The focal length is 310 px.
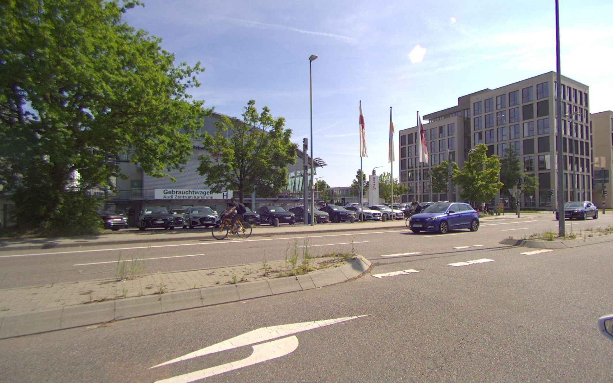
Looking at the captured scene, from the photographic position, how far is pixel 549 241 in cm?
964

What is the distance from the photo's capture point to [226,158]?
644 inches

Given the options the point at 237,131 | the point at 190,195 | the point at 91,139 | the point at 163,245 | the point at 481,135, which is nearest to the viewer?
the point at 163,245

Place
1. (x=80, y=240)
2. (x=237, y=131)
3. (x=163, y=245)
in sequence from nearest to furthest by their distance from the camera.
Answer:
1. (x=163, y=245)
2. (x=80, y=240)
3. (x=237, y=131)

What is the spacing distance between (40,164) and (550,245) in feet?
68.8

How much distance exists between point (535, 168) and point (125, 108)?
73.8 m

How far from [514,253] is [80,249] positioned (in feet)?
41.7

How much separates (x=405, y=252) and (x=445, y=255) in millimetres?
952

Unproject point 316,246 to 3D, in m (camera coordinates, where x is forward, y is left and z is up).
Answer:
(9.62, -0.23, -1.56)

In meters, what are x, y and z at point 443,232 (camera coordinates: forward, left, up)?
(13.70, -5.87, -1.64)

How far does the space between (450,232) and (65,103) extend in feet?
57.4

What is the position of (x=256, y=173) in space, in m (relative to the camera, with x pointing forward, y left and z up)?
(18.83, 3.16, 1.17)

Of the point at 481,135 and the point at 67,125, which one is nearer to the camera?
the point at 67,125

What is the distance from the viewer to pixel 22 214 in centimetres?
1388

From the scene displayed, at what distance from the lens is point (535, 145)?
6427 centimetres

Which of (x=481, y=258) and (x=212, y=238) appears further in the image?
(x=212, y=238)

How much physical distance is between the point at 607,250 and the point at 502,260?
162 inches

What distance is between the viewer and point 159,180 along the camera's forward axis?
33.1m

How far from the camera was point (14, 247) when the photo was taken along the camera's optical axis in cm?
1064

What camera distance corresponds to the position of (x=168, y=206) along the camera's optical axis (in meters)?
33.4

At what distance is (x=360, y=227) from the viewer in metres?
18.2

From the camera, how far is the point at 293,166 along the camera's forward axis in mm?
41299

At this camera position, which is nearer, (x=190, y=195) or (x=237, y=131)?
(x=237, y=131)
